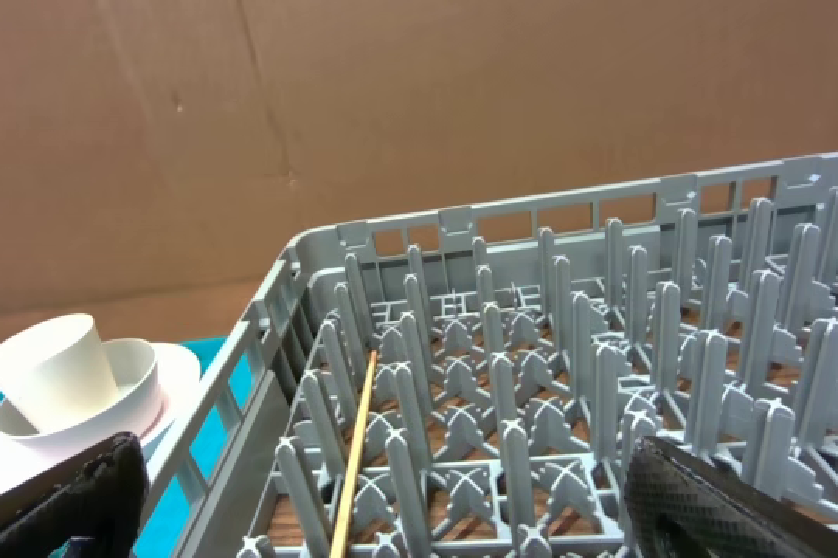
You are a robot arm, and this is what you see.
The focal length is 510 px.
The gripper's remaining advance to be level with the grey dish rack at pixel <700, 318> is 10.4 in.
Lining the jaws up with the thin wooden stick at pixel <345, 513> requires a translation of 0.8 in to the left and 6.2 in down.
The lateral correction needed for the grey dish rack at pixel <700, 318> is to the right.
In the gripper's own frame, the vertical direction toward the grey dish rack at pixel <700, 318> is down.
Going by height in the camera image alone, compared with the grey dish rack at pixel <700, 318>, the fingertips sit lower.
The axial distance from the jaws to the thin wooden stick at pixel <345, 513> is 4.7 in.
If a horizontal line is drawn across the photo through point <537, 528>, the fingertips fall above it.
